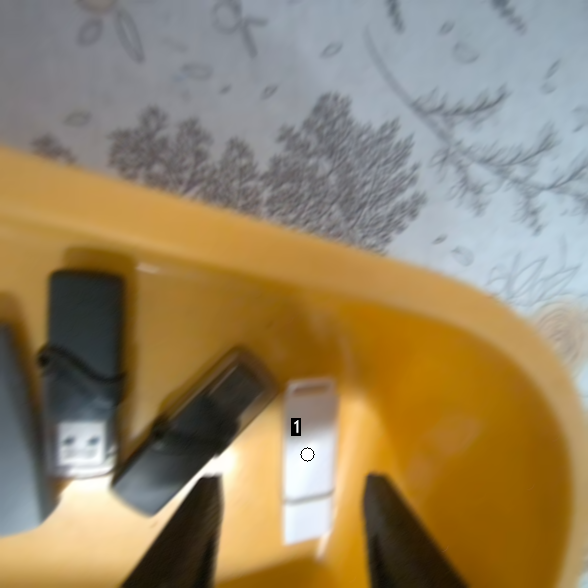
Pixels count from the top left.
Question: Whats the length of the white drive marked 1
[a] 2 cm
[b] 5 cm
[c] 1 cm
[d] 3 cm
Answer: b

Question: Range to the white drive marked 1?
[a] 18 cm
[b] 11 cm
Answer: b

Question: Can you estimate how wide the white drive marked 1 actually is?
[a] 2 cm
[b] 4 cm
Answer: a

